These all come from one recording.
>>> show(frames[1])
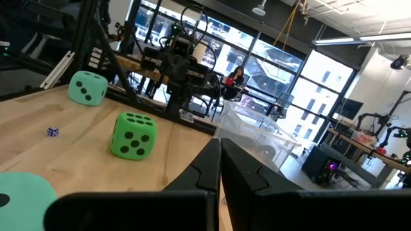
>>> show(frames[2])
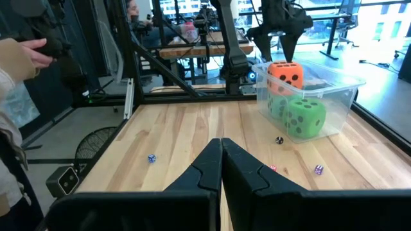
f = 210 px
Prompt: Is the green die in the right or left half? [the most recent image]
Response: Right.

